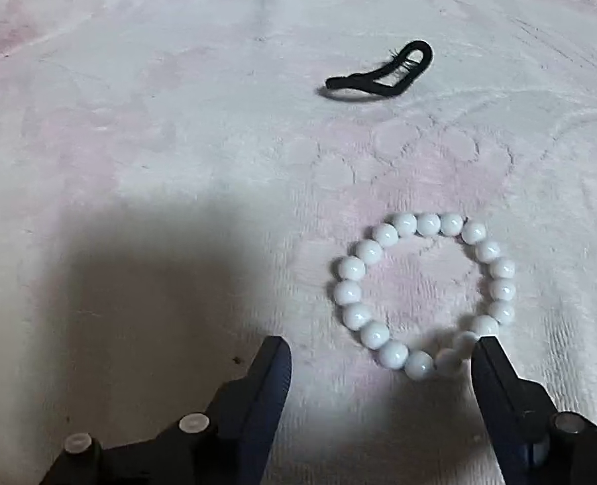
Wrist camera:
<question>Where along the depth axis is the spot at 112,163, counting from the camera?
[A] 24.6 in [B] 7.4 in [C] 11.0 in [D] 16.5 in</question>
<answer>B</answer>
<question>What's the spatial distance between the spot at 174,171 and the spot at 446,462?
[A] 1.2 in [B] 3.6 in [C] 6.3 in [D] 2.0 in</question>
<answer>C</answer>
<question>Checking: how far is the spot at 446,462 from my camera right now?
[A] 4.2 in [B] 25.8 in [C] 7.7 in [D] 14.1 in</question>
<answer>A</answer>
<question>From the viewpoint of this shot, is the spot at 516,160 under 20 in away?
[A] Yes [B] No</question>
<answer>A</answer>
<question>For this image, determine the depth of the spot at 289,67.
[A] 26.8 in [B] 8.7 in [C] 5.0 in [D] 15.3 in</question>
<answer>B</answer>
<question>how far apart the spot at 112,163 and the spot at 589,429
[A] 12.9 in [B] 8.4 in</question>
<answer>B</answer>
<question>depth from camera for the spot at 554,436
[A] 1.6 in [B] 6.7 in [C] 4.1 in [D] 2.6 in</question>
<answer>D</answer>
